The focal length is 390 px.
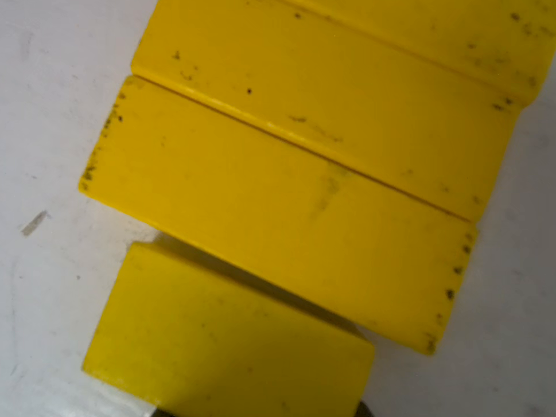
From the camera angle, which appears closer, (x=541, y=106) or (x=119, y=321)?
(x=119, y=321)

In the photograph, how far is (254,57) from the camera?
93mm

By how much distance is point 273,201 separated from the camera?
0.09 meters

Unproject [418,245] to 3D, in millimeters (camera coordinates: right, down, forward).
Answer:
(31, 8, 89)

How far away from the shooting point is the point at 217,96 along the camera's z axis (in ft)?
0.30

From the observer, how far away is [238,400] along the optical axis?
8.6 centimetres

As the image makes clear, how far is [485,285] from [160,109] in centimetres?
9.2

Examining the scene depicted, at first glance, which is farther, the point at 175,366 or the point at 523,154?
the point at 523,154

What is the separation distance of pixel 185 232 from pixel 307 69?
0.152 ft

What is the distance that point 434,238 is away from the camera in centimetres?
8.9

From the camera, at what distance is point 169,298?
0.09 metres

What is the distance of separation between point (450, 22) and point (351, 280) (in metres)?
0.06

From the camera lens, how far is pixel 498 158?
0.299 feet

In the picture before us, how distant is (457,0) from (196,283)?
87mm

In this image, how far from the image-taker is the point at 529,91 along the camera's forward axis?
0.09m

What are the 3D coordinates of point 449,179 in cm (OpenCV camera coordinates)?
(3.9, -0.6, 9.1)

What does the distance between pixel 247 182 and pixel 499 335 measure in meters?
0.07

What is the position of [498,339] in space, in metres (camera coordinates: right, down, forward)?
(0.056, 0.031, 0.102)

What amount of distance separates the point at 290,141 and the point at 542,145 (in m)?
0.07

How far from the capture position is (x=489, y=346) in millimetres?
102
